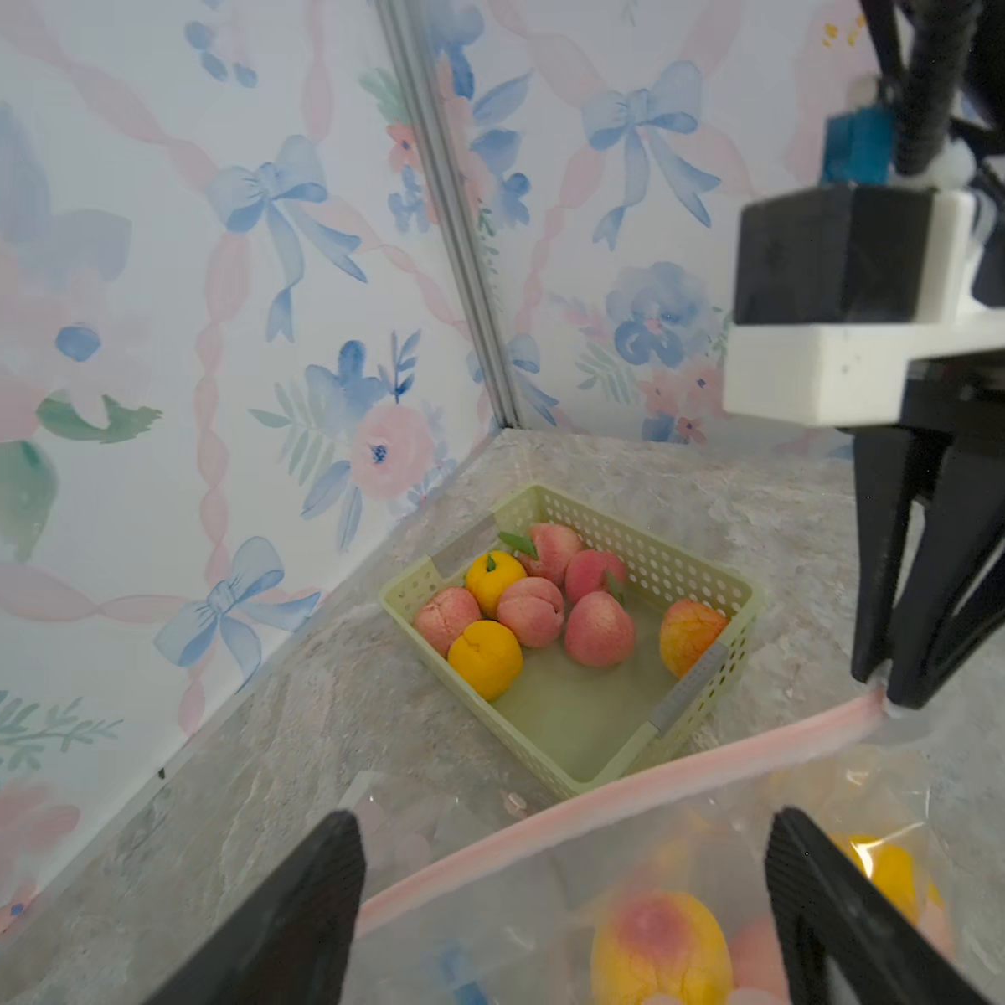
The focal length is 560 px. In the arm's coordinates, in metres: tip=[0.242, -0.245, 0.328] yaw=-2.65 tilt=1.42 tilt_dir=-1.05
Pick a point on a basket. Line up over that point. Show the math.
Basket: pixel (583, 724)
Going straight down, the gripper lands: below the picture
Offset right in the picture ≈ -0.059 m
Offset up in the picture ≈ 0.237 m
Picture right, in the arm's axes = (cos(yaw), sin(yaw)) = (cos(-2.65), sin(-2.65)) = (-0.882, -0.472)
Picture up, in the arm's axes = (-sin(yaw), cos(yaw)) = (0.472, -0.882)
Move = offset right * picture right + offset up * picture up = -0.059 * (-0.882, -0.472) + 0.237 * (0.472, -0.882) = (0.164, -0.181) m
Target = tip + move = (0.242, -0.245) + (0.164, -0.181) = (0.406, -0.426) m
Distance to move = sqrt(0.164^2 + (-0.181)^2) = 0.244 m
Lined up to begin with (within 0.02 m)? 0.244 >= 0.02, so no
